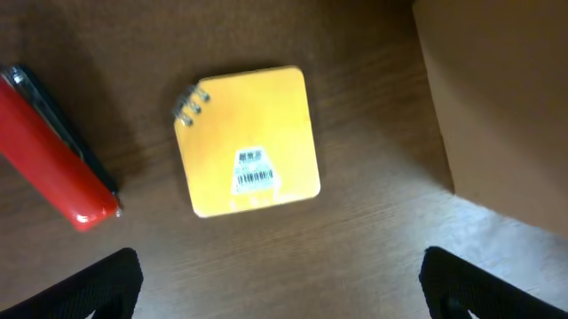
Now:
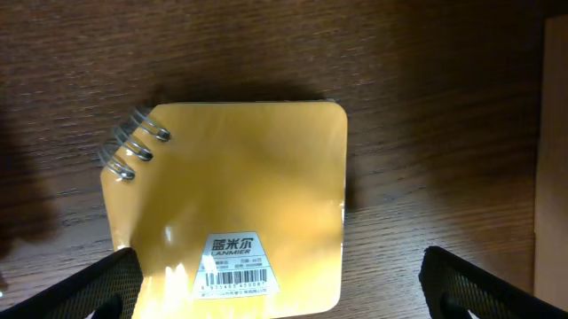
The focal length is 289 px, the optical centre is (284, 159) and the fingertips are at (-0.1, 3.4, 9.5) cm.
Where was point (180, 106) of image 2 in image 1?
[212, 78]
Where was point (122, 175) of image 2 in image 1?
[186, 122]
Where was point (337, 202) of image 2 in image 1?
[306, 124]
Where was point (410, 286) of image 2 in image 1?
[369, 182]
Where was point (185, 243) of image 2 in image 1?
[223, 157]
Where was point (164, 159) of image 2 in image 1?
[208, 111]
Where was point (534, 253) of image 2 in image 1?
[444, 148]
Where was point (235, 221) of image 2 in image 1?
[250, 141]
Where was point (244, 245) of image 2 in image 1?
[257, 155]
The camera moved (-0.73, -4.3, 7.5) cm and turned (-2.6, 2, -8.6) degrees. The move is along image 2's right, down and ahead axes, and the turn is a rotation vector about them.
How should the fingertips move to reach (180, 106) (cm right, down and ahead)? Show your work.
Match in image 1: (212, 78)
Lens distortion: small
Corrected for the turn = (212, 78) rotated by (2.6, -2, 8.6) degrees = (214, 52)
Parallax in y = 52 - 106 = -54 px
Pixels from centre = 52 - 159 = -107 px
Depth = (focal length * move down - pixels from centre * move ahead) / parallax = (289 * (-4.3) - (-107) * 7.5) / (-54) = (-1242.7 - (-802.5)) / (-54) = -440.2 / (-54) = 8.2 cm
Right of the camera = (x - centre x) * depth / focal length = (180 - 284) * 8.2 / 289 = -3.0 cm
Down from the camera = (y - centre y) * depth / focal length = (106 - 159) * 8.2 / 289 = -1.5 cm
Offset = (right, down, depth) - fingertips = (-3.0, -1.5, 8.2) - (-0.1, 3.4, 9.5) = (-2.9, -4.9, -1.3) cm
If I closed now, would that point be between the fingertips? no
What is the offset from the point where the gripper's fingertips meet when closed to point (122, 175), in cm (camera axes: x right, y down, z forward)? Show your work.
Match in image 1: (186, 122)
Lens distortion: small
Corrected for the turn = (186, 122) rotated by (2.6, -2, 8.6) degrees = (182, 93)
Parallax in y = 93 - 175 = -82 px
Pixels from centre = 93 - 159 = -66 px
Depth = (focal length * move down - pixels from centre * move ahead) / parallax = (289 * (-4.3) - (-66) * 7.5) / (-82) = (-1242.7 - (-495)) / (-82) = -747.7 / (-82) = 9.1 cm
Right of the camera = (x - centre x) * depth / focal length = (122 - 284) * 9.1 / 289 = -5.1 cm
Down from the camera = (y - centre y) * depth / focal length = (175 - 159) * 9.1 / 289 = 0.5 cm
Offset = (right, down, depth) - fingertips = (-5.1, 0.5, 9.1) - (-0.1, 3.4, 9.5) = (-5.0, -2.9, -0.4) cm
If I closed now, would that point be between the fingertips? no
